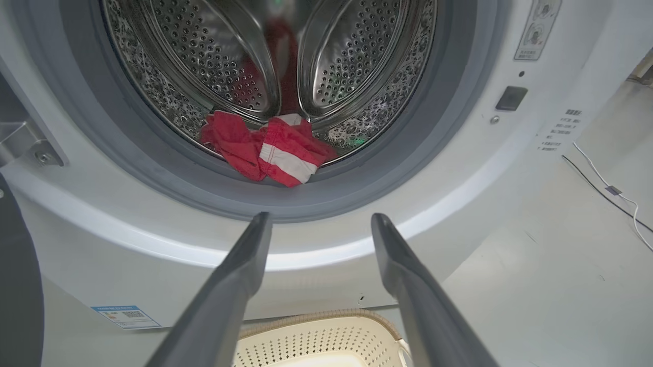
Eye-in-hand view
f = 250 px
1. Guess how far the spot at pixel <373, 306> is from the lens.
48.5 centimeters.
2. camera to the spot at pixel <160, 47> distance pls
40.3 centimeters.
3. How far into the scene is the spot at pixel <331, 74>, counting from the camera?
50.4 centimeters.
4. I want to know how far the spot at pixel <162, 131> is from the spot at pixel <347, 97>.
37.9 centimeters.
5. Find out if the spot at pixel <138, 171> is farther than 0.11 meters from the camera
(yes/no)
Yes.
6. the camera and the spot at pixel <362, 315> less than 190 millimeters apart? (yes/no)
No.
